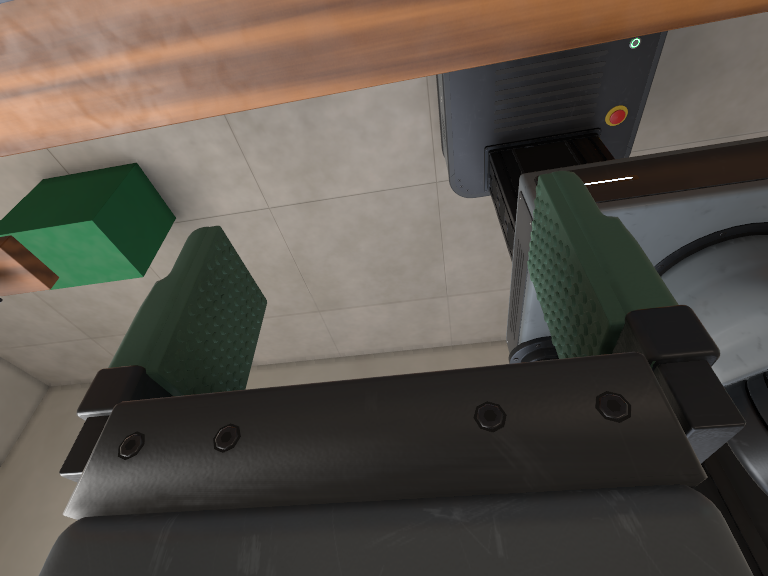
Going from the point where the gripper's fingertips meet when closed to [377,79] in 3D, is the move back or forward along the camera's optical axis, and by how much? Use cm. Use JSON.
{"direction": "forward", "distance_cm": 27.3}

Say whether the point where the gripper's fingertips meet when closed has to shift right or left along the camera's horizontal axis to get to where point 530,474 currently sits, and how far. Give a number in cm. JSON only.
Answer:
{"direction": "right", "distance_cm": 2.1}

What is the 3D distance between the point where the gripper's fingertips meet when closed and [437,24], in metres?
0.335

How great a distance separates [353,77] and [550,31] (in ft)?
0.629

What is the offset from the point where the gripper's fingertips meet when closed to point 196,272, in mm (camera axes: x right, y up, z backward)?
(-51, -9, 22)

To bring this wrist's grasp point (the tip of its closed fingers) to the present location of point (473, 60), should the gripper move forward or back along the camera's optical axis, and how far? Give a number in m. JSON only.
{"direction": "forward", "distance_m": 0.261}

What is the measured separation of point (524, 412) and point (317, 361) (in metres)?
2.171

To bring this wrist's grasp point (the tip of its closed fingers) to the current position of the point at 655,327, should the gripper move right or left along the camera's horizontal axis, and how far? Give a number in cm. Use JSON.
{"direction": "right", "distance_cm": 4.9}

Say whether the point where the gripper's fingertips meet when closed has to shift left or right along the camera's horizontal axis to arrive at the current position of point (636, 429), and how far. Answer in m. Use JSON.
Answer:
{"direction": "right", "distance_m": 0.036}

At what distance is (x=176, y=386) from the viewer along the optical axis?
0.309ft

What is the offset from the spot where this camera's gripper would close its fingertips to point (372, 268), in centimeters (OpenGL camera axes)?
(-4.7, 6.8, -152.2)

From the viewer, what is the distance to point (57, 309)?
72.56 inches

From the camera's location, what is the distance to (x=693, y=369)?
6.7 cm

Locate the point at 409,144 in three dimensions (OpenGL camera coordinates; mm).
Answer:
(80, 450, -1245)

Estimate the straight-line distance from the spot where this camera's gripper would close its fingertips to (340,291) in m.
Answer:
1.640

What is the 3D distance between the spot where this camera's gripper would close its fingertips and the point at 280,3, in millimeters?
343

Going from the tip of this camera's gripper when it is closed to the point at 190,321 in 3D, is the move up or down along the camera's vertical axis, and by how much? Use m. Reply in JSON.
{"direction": "down", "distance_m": 0.022}

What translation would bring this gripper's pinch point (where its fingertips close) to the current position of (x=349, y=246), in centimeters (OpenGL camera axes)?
(-13.5, 15.0, -143.1)

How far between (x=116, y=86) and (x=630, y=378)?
1.695 feet

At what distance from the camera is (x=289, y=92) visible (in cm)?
41.3
